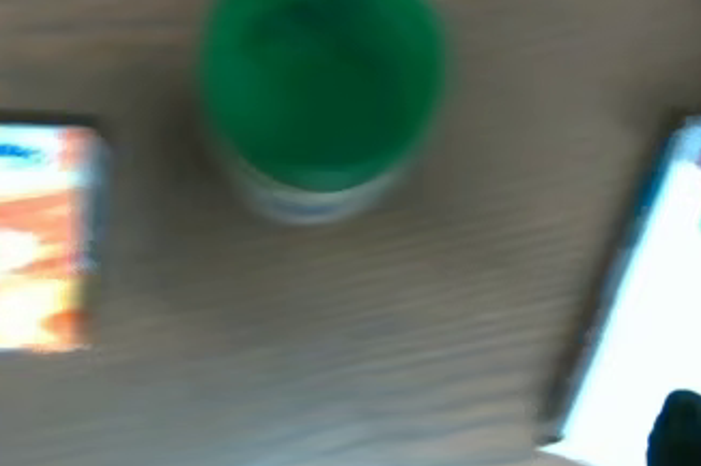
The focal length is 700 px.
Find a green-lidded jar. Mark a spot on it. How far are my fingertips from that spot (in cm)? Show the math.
Where the fingertips would meet: at (305, 429), depth ≈ 9.5 cm
Green-lidded jar: at (323, 44), depth ≈ 18.6 cm
Ahead = object depth − fingertip depth = 18.6 − 9.5 = 9.1 cm
Right of the fingertips ≈ 0.4 cm
Down from the fingertips ≈ -7.0 cm
Total distance = √(ahead² + right² + down²) = √(9.1² + 0.4² + (-7.0)²) = 11.5 cm
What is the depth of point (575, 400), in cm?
24.7
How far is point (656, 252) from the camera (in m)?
0.25
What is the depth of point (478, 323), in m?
0.25
